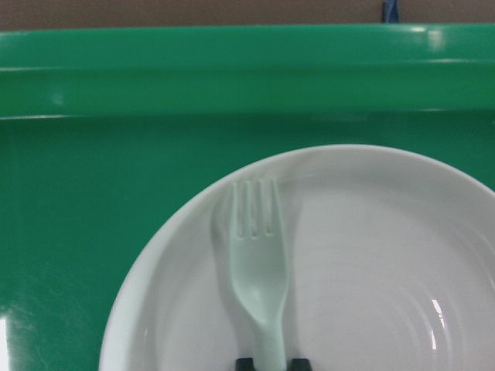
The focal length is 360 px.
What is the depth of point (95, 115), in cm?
15.0
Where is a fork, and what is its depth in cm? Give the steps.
Pixel: (257, 247)
Edges: (231, 278), (287, 274)
Span in pixels = sqrt((287 - 231)^2 + (278 - 274)^2) = 56 px
Physical span: about 2.3 cm
Distance = focal length * physical span / span in pixels = 360 * 2.3 / 56 = 14.8 cm
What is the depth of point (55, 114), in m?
0.150
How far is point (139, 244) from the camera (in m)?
0.154
